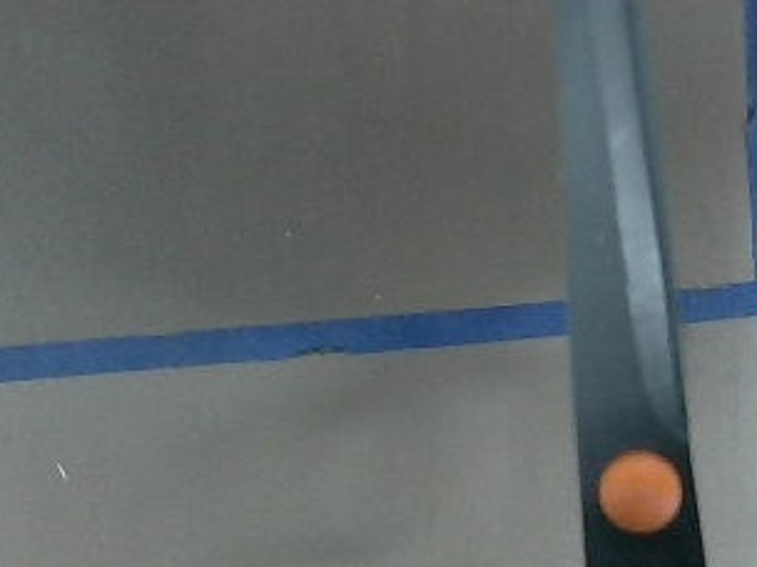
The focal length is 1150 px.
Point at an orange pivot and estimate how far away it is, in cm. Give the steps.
Pixel: (638, 496)
Endpoints: (598, 492), (683, 492)
Size in pixels = 683 - 598 = 85 px
Physical size ≈ 1.0 cm
Distance = focal length × physical size / size in pixels = 1150 × 1.0 / 85 = 13.5 cm
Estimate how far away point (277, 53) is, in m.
0.289
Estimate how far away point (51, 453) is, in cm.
31.3
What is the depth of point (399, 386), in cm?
31.0
